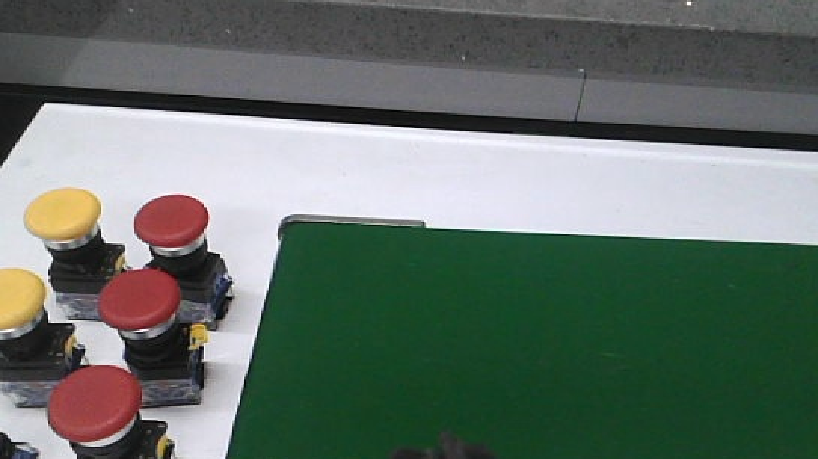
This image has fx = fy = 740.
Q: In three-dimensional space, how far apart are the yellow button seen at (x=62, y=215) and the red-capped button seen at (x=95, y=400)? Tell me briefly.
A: Roughly 126 mm in a straight line.
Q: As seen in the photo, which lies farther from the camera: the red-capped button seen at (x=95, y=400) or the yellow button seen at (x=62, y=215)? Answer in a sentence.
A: The yellow button is more distant.
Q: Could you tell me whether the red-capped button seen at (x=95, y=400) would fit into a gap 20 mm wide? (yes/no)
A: no
